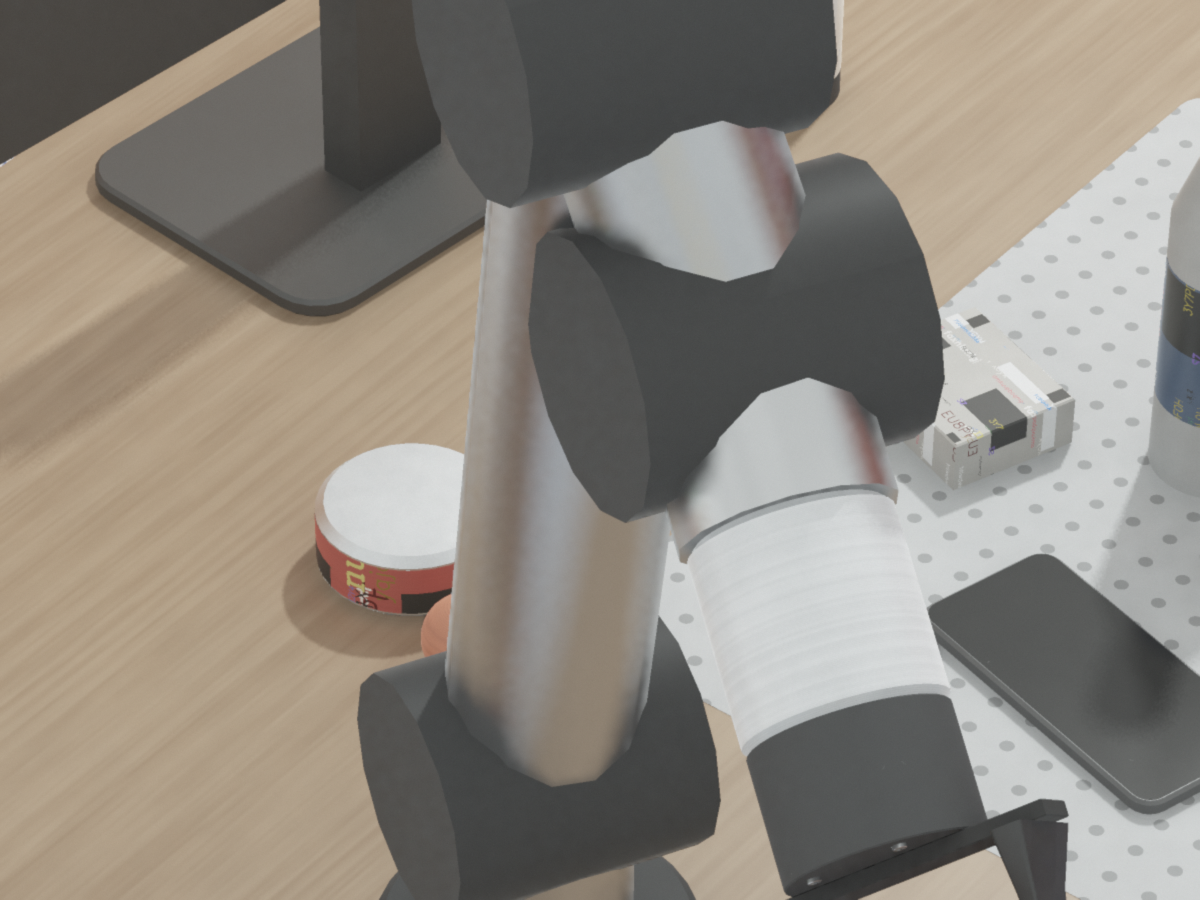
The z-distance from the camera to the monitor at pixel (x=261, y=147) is 2.6 meters.
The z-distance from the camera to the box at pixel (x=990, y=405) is 2.4 meters.
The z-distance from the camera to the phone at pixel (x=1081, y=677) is 2.3 meters.
